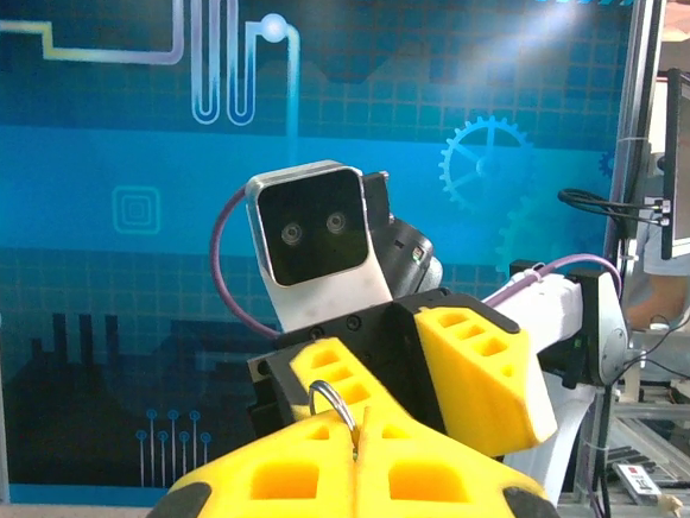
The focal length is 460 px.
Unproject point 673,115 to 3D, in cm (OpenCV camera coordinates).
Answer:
(39.4, -17.2, 54.9)

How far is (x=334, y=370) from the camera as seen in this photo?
5.73 inches

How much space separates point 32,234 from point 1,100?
0.21 meters

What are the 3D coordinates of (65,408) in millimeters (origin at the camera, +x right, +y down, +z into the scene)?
(-477, 255, 781)

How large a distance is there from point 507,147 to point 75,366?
2.601 ft

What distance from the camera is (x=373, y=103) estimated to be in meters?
0.71

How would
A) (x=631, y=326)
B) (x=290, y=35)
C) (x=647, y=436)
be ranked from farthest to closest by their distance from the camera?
(x=647, y=436) → (x=631, y=326) → (x=290, y=35)

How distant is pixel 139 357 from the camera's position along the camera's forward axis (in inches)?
30.24

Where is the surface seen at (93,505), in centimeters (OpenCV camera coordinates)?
(-40.4, 39.6, 73.0)

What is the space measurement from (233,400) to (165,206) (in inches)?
13.41

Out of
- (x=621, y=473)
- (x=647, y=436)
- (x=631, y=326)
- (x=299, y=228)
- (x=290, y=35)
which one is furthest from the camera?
(x=647, y=436)

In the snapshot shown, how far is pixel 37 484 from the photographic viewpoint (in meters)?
0.80

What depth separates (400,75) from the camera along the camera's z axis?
27.76 inches

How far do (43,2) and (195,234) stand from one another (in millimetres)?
401

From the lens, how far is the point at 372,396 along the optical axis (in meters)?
0.13

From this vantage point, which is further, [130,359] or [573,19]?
[130,359]

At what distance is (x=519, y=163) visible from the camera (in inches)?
28.59

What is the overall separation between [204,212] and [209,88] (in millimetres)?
187

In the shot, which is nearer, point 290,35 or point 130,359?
point 290,35

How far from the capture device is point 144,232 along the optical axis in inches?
29.01

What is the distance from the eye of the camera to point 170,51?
695 millimetres

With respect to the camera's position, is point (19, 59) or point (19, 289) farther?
point (19, 289)

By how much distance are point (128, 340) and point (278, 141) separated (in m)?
0.41
